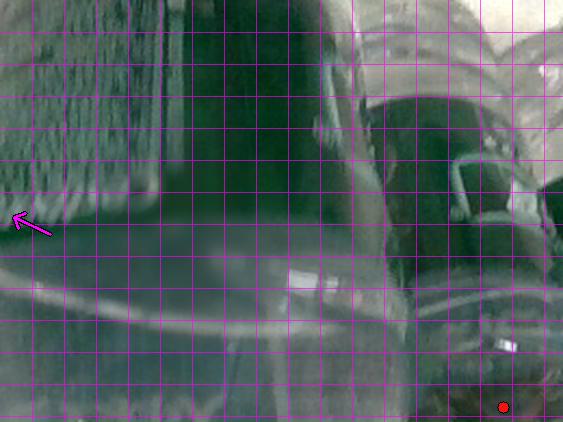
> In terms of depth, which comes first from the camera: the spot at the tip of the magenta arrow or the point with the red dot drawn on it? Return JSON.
{"answer": "spot at the tip of the magenta arrow"}
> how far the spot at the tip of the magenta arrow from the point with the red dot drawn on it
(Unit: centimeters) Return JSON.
{"answer_cm": 10.9}
